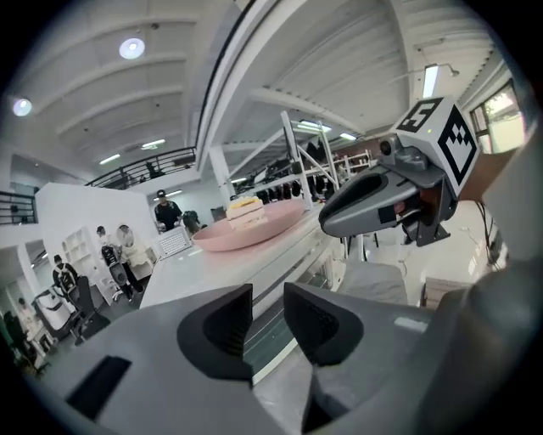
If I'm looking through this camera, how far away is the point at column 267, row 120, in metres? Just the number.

2.40

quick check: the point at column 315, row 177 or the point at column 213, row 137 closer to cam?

point at column 315, row 177

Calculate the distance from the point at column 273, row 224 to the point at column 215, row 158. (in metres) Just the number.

2.82

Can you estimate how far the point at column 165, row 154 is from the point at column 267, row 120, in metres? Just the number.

3.76

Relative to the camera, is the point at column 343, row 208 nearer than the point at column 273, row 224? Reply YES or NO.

YES.

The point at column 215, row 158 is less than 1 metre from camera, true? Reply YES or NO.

NO.

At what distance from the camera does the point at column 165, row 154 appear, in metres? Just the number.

3.44

